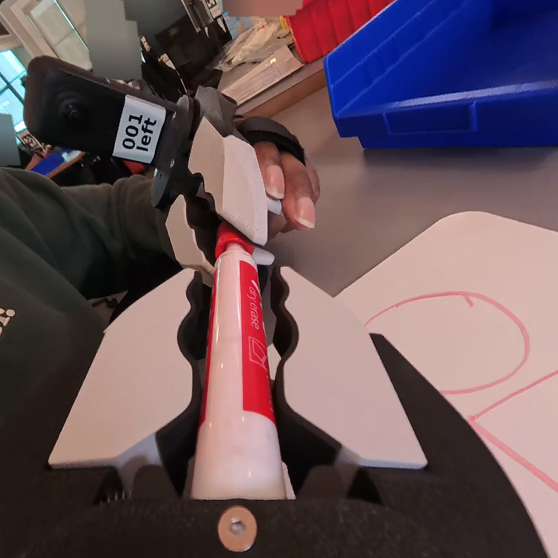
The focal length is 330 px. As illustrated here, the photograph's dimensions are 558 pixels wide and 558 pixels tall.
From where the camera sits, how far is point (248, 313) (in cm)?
9.6

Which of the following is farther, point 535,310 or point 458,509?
point 535,310

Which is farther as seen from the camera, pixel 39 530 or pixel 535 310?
pixel 535 310

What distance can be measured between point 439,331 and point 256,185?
0.441 ft

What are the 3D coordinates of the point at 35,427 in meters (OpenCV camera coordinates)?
(-0.050, 0.030, 0.061)

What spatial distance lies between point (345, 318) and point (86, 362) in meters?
0.07

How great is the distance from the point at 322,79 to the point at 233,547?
0.71m

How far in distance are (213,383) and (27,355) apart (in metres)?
0.21

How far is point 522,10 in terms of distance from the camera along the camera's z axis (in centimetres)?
46.3

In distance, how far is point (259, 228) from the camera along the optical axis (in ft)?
0.44

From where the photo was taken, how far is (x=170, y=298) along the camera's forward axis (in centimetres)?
10.4

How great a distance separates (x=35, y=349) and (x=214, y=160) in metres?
0.19

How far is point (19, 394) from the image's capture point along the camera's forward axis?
194 mm

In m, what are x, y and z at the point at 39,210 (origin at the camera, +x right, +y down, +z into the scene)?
(-0.251, -0.071, 0.321)

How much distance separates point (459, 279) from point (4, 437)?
234mm

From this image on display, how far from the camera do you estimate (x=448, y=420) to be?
7.4cm

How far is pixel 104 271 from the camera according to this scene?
1.260 ft

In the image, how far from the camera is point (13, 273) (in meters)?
0.25

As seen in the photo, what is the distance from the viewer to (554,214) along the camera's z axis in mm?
233

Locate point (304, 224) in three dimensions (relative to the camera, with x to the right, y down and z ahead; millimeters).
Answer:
(11, -26, 170)
